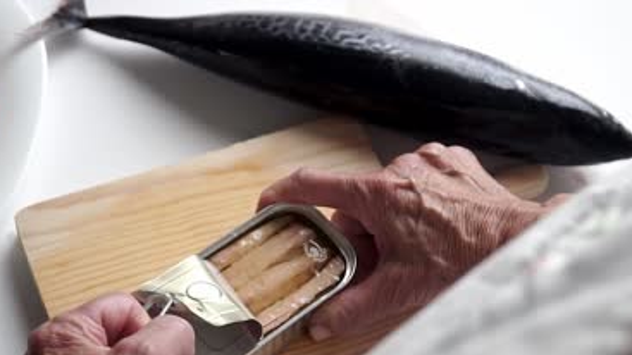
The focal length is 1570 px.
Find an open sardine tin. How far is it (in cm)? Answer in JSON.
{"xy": [229, 307], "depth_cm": 92.2}
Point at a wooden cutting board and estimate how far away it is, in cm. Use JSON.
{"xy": [192, 223], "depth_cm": 101.1}
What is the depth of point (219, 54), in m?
1.06
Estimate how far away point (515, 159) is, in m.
1.06
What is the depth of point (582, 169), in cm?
107.5
